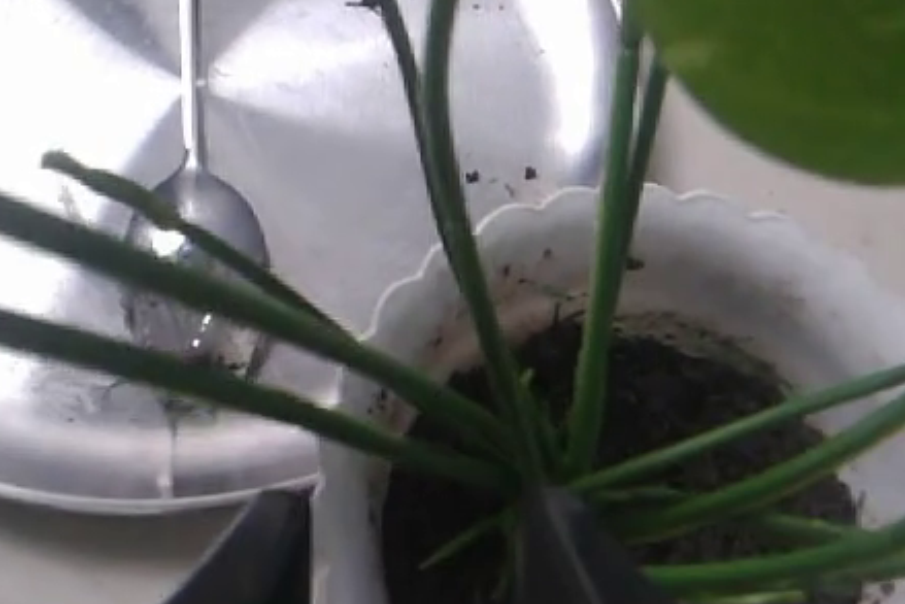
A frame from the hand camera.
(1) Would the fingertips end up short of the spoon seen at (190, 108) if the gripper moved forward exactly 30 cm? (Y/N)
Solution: N
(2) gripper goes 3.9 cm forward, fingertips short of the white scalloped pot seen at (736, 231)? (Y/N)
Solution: Y
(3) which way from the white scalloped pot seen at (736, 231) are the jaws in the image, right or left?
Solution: Left
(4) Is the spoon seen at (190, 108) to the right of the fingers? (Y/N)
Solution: N
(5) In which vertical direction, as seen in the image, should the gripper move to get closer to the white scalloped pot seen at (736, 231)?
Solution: Up
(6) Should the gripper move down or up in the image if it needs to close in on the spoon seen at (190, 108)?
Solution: Up
